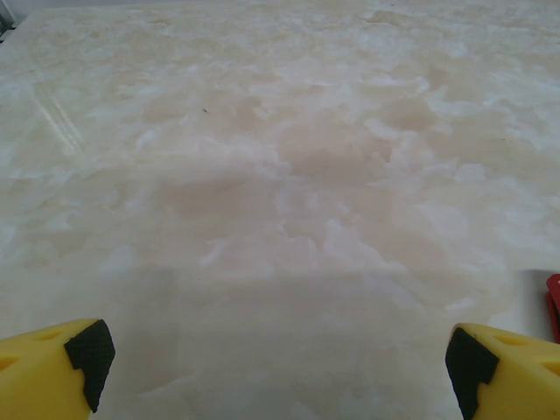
Question: how far away is pixel (92, 247) from pixel (96, 127)
[1] 35.9 cm [2] 10.4 cm [3] 5.6 cm [4] 19.4 cm
Answer: [2]

Question: Going by depth from the camera, is pixel (92, 247) the nearer one relative to pixel (171, 101)?
[1] Yes [2] No
Answer: [1]

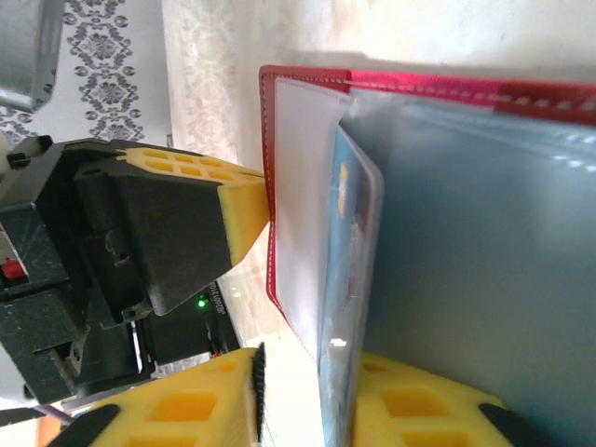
Question: how far away is pixel (472, 92) from pixel (46, 279)
[1] 5.6 cm [2] 11.3 cm
Answer: [2]

Question: Going by depth from the camera, is pixel (176, 178) the nearer one relative to pixel (46, 279)?
[1] Yes [2] No
Answer: [2]

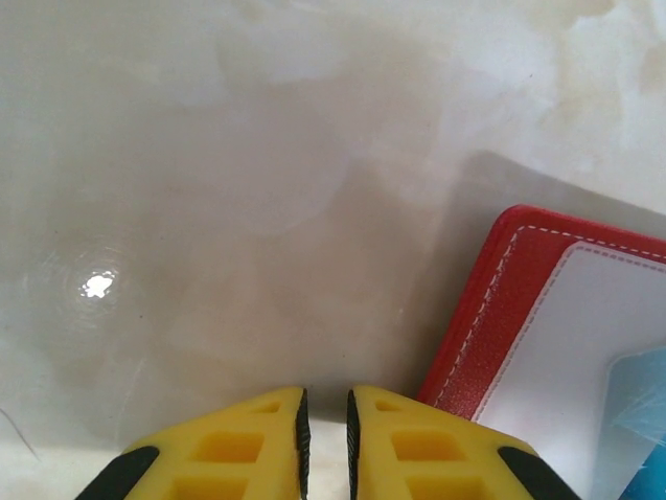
Question: how far away is pixel (296, 342) from pixel (566, 377)
[1] 5.9 cm [2] 11.1 cm
Answer: [1]

Question: Going by depth from the camera, is pixel (224, 72) the nearer one relative to pixel (324, 422)?
[1] Yes [2] No
Answer: [1]

